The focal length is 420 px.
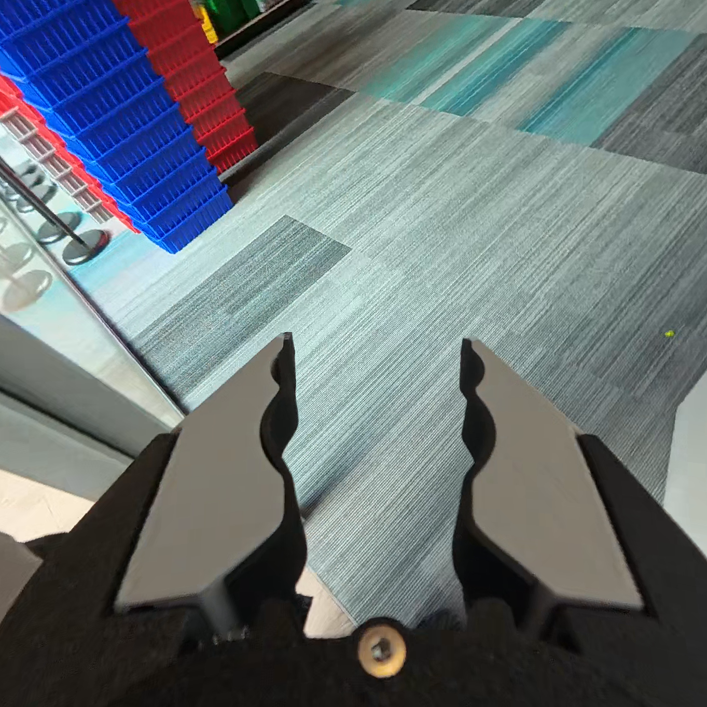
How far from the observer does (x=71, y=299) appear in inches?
80.89

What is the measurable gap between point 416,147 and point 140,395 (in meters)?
1.598

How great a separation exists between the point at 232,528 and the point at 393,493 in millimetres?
1086

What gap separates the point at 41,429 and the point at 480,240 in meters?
1.478

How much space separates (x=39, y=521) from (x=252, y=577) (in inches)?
67.05

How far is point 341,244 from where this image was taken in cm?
175.2

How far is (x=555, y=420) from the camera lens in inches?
3.69

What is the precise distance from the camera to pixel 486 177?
173.0 centimetres

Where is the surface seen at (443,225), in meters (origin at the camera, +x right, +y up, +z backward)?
(0.360, 0.492, -1.642)

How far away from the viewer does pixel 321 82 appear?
8.722 feet

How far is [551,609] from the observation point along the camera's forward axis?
0.189 ft

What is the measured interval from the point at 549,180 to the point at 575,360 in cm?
83.6

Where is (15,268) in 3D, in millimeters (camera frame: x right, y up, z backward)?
(-1744, 431, -2353)

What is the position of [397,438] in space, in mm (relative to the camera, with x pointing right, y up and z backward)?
(133, -246, -1179)

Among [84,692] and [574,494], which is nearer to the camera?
[84,692]

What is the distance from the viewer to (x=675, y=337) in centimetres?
111.0

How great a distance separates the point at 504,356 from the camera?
1235mm

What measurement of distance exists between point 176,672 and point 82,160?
7.120 ft

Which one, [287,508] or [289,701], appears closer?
[289,701]

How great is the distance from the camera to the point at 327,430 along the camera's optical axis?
1.263m
